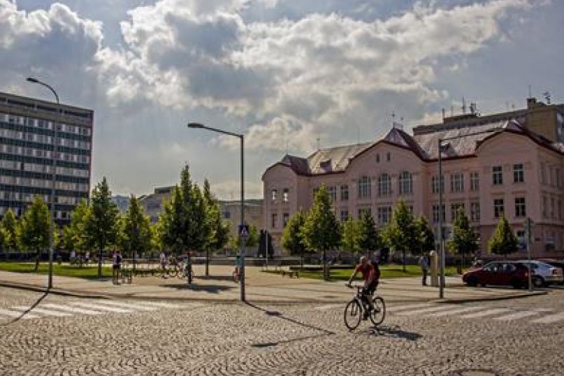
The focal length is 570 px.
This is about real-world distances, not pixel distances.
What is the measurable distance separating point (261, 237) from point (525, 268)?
40355 mm

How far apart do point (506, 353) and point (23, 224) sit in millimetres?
51943

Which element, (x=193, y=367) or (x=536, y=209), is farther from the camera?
(x=536, y=209)

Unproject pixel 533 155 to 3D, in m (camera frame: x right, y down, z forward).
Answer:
(26.97, -3.50, 62.35)

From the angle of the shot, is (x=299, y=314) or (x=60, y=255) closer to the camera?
(x=299, y=314)

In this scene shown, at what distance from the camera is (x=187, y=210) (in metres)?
34.6

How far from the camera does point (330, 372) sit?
360 inches

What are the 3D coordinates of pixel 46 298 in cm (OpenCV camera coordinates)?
(-917, 431, 2212)

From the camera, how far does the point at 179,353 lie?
10.7 metres

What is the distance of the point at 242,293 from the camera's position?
71.6 feet

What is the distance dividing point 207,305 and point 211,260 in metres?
53.1

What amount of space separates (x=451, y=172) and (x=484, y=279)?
40.1 metres

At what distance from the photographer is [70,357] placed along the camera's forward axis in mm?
10273

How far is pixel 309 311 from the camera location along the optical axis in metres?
18.6

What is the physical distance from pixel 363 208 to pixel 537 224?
21998 millimetres

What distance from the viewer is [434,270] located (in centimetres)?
3130

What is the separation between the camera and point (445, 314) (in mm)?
17990

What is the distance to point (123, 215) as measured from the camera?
48.5m

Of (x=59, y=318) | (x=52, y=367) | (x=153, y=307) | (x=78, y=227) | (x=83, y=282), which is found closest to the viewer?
(x=52, y=367)

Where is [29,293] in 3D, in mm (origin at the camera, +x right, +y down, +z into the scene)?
(-11050, 4596, 24783)

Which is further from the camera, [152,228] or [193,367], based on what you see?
[152,228]

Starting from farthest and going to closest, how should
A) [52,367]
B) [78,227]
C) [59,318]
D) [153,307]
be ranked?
1. [78,227]
2. [153,307]
3. [59,318]
4. [52,367]

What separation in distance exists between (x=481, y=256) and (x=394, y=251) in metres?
11.4
